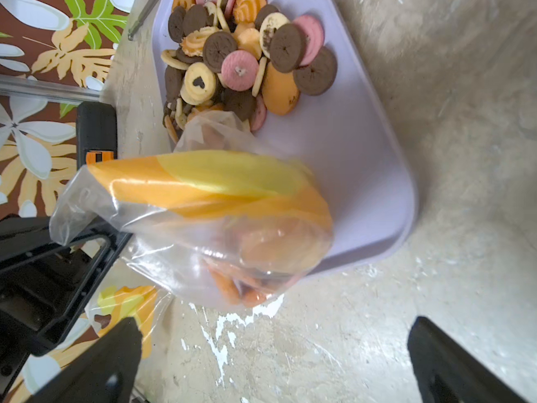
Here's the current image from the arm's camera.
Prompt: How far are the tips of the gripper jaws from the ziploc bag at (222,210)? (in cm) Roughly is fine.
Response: 6

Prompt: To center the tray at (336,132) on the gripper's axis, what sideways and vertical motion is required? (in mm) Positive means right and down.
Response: [+41, -30]

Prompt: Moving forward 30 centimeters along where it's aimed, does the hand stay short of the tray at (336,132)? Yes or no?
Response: No

